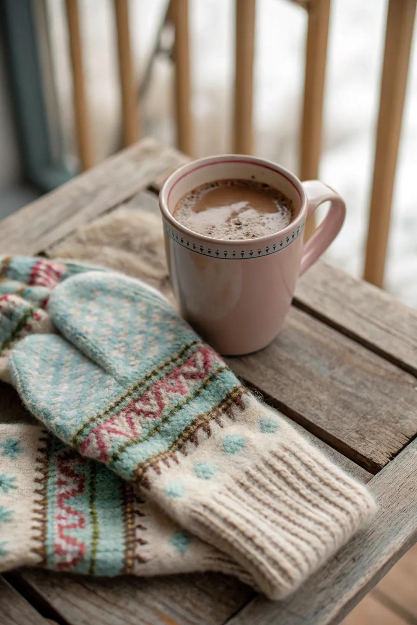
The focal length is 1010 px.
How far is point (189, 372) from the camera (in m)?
0.62
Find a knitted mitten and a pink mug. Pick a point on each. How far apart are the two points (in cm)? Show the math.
Knitted mitten: pixel (185, 429), depth ≈ 59.2 cm
Pink mug: pixel (242, 267), depth ≈ 60.3 cm
Difference in the image plane ≈ 10.1 cm
Depth difference = 60.3 - 59.2 = 1.1 cm
Total distance = √(difference in the image plane² + depth difference²) = √(10.1² + 1.1²) = 10.2 cm
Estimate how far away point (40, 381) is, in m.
0.61
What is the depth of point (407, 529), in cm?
57.5
